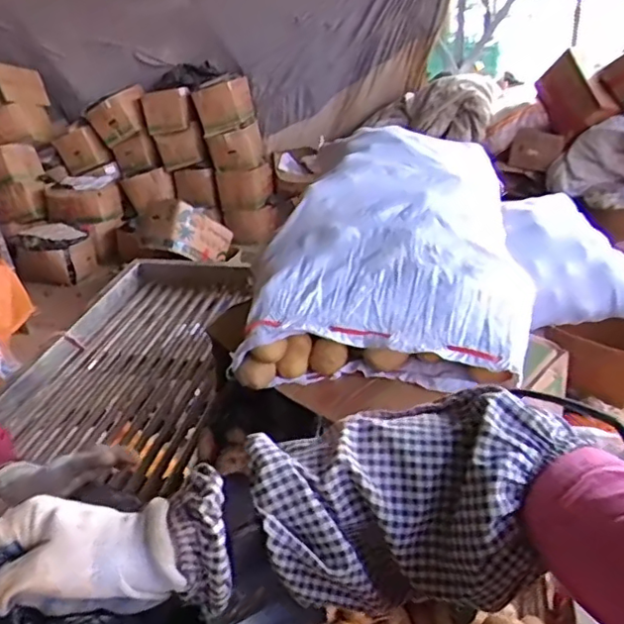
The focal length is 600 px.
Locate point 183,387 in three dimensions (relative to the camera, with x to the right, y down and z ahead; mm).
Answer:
(-247, 146, 1151)

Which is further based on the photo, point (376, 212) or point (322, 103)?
point (322, 103)

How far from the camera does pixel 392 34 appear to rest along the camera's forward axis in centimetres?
201.7

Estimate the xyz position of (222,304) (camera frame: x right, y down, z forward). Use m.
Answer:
(-0.207, -0.017, 1.380)

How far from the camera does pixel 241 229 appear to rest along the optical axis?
2.609 m

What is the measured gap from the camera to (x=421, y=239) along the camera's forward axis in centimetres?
72.3

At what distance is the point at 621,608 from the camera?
0.296 metres

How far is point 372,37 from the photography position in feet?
6.842

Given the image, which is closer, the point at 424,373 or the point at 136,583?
the point at 136,583

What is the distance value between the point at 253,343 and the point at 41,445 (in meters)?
0.612

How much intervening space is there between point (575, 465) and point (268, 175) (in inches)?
94.81

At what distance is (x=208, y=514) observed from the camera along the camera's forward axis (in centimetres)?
33.6

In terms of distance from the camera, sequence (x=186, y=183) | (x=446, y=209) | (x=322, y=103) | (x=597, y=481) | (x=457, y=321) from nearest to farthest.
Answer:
(x=597, y=481)
(x=457, y=321)
(x=446, y=209)
(x=322, y=103)
(x=186, y=183)

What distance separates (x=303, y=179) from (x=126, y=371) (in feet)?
5.113

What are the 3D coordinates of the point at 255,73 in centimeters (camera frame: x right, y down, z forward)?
(-23.7, -99.2, 249.0)

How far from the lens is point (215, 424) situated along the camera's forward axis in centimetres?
85.6

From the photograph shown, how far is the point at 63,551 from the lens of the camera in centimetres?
32.3

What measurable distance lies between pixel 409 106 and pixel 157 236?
42.66 inches

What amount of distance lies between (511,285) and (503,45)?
4.832ft

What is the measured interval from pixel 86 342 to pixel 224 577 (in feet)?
3.296

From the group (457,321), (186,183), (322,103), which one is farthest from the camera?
(186,183)

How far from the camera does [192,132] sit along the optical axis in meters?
2.640
